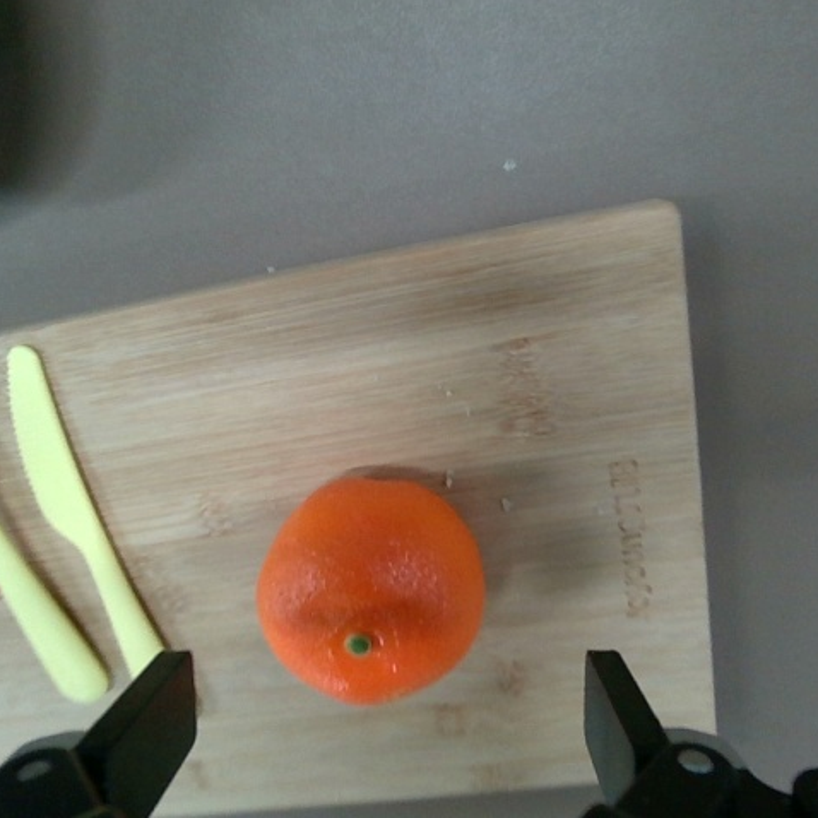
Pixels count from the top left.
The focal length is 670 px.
Q1. Which way should the yellow toy knife at (79, 505) slide to reach the farther side edge of the photo, right or left?
A1. Right

Q2. Would you agree or disagree with calling it a mistake to say the yellow toy knife at (79, 505) is right of the gripper from the camera's view?
A2. Agree

